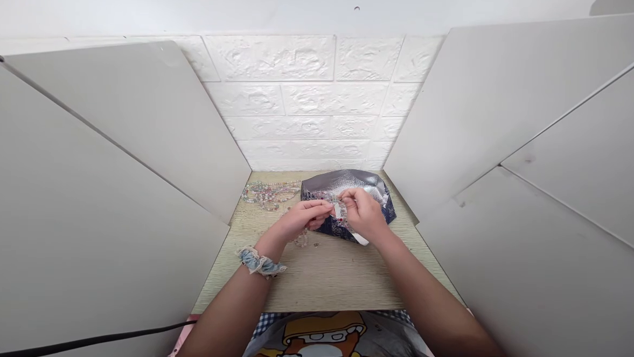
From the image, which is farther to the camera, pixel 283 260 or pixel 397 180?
pixel 397 180

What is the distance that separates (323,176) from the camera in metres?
0.422

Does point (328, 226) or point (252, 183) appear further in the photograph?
point (252, 183)

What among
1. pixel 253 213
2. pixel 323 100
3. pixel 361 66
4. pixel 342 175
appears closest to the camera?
pixel 361 66

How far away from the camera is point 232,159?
0.668 meters

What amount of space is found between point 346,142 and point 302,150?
11.4cm

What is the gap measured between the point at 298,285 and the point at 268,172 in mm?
372

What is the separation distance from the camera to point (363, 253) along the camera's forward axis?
31.5 centimetres

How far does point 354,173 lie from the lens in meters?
0.436

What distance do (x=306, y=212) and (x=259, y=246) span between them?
0.095 m

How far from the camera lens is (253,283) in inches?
8.82

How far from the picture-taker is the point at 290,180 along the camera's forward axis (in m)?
0.481

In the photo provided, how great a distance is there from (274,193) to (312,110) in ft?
0.870

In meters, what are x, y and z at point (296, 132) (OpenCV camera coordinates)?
(-0.047, -0.139, 0.405)

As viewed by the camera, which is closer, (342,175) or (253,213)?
(253,213)

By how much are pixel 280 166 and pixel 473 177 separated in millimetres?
423

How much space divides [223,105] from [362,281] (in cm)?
49.8

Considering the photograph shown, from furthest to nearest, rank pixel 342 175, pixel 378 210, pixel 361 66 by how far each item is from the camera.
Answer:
pixel 342 175 > pixel 361 66 > pixel 378 210

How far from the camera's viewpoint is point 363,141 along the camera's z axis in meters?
0.431

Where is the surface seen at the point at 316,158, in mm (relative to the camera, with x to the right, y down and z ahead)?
(-1, -71, 477)

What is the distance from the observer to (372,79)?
31.1 cm

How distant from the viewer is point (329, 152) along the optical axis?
45.7 centimetres

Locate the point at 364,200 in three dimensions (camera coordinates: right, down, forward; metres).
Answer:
(0.071, 0.044, 0.256)
